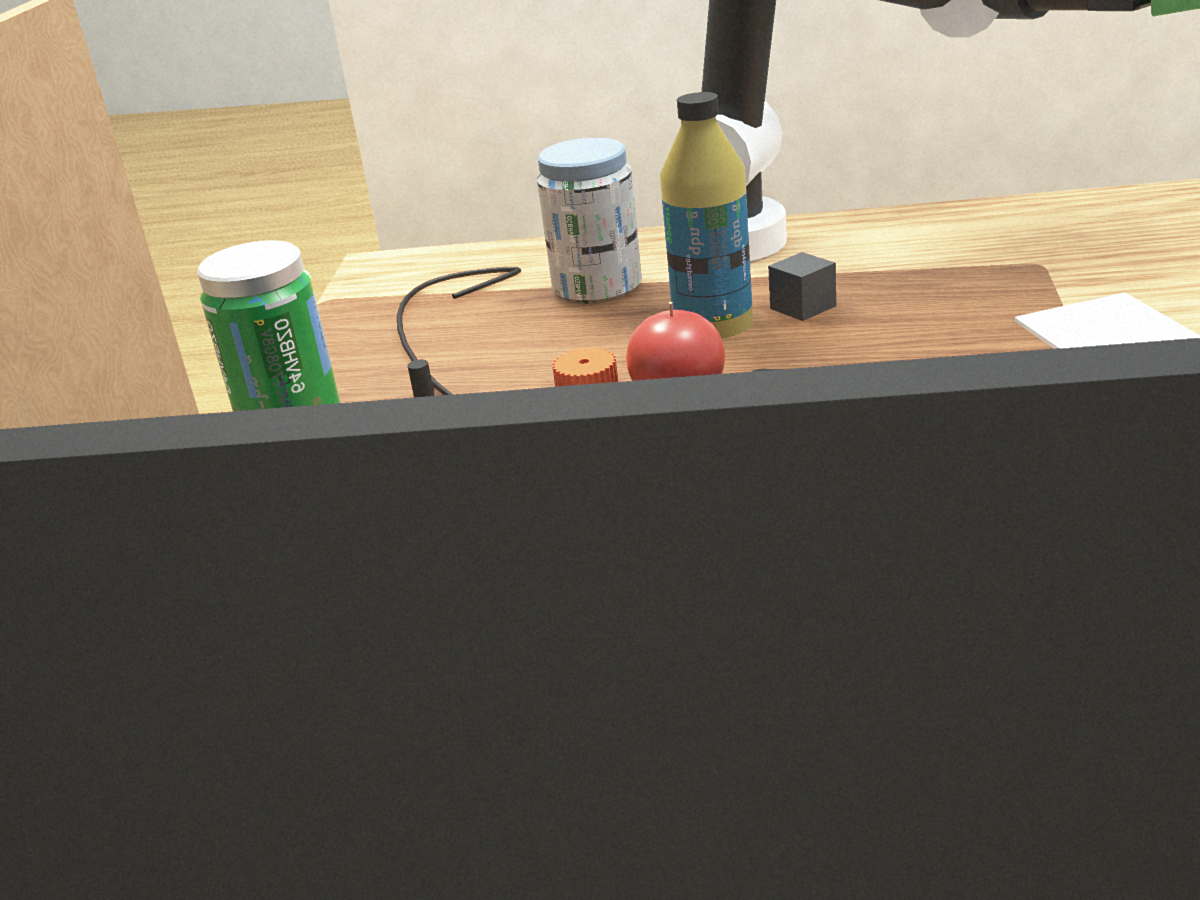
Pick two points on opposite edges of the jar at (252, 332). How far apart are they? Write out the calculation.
Real span ≈ 7.0 cm
Opposite edges: (213, 342), (319, 316)
Apparent span = √((319 − 213)² + (342 − 316)²) = 109 px
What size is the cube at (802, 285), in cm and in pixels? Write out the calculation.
Real span ≈ 5.2 cm
Opposite edges: (769, 287), (835, 285)
Apparent span = √((835 − 769)² + (287 − 285)²) = 66 px
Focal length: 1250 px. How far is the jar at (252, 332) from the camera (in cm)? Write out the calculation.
Distance from the camera = focal length × real span ÷ apparent span = 1250 × 7.0 ÷ 109 = 80.3 cm
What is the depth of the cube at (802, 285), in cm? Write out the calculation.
Distance from the camera = focal length × real span ÷ apparent span = 1250 × 5.2 ÷ 66 = 98.5 cm
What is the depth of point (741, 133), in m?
1.051
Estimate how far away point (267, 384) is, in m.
0.823
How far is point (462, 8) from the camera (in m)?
1.284
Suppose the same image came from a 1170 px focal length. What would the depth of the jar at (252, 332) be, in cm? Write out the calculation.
Distance from the camera = focal length × real span ÷ apparent span = 1170 × 7.0 ÷ 109 = 75.1 cm
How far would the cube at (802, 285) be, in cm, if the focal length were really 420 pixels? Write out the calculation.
Distance from the camera = focal length × real span ÷ apparent span = 420 × 5.2 ÷ 66 = 33.1 cm
